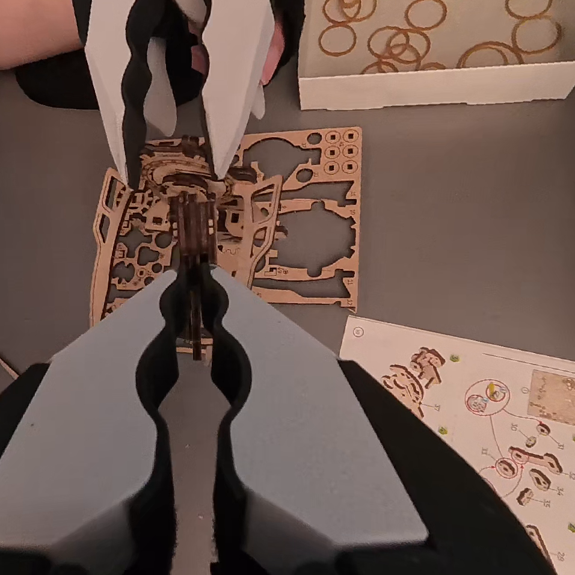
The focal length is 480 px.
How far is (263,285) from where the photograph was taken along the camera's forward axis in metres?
0.332

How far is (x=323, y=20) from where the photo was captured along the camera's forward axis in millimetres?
390

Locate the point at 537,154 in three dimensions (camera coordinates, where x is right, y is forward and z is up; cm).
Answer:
(15.0, 34.5, 8.2)

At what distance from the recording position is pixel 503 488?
0.923 feet

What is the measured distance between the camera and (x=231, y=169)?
1.106 ft

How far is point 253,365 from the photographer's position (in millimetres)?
94

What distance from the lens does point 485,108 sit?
0.358 meters

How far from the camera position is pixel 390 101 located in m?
0.356

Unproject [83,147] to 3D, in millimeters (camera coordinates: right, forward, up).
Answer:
(-170, 377, 115)

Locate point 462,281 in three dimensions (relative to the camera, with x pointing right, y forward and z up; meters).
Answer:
(0.102, 0.324, 0.003)

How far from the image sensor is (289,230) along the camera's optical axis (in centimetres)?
34.2

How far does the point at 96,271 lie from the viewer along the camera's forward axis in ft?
1.098

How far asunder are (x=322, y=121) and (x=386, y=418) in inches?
12.31

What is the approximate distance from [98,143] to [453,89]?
0.258 metres
